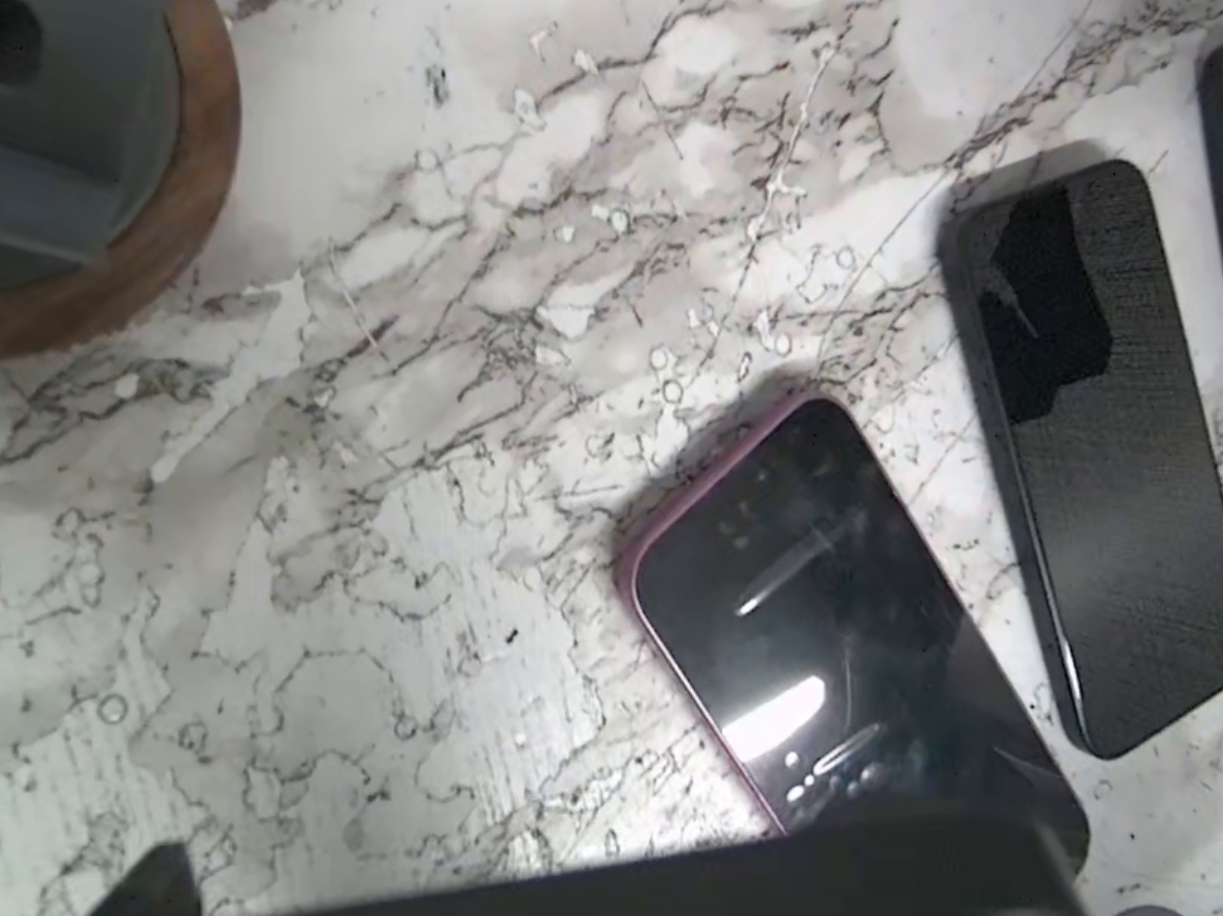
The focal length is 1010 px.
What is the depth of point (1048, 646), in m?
0.27
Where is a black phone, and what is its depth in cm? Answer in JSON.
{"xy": [1054, 260], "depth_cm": 27.0}
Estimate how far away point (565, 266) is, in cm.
22.8
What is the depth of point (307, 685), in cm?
20.3
